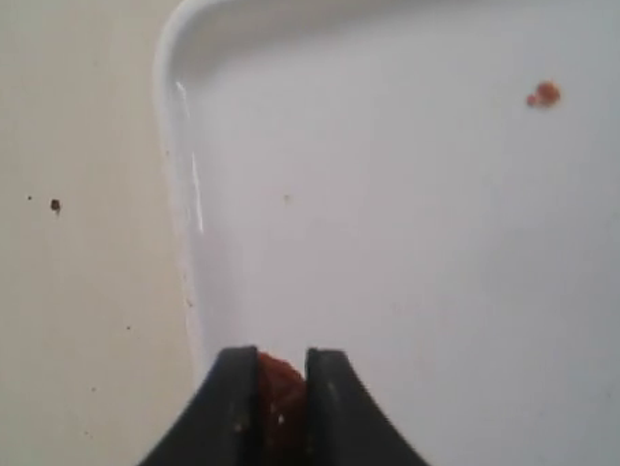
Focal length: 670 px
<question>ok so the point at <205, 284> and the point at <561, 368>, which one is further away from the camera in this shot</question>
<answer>The point at <205, 284></answer>
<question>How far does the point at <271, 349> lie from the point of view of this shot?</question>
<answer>Approx. 208 millimetres</answer>
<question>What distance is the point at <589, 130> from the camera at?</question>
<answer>Approx. 148 millimetres</answer>
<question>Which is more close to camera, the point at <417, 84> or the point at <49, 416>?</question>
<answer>The point at <417, 84></answer>
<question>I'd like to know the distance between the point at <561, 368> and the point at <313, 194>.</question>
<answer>Approx. 77 millimetres</answer>
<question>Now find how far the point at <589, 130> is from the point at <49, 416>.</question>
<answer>Approx. 238 millimetres</answer>
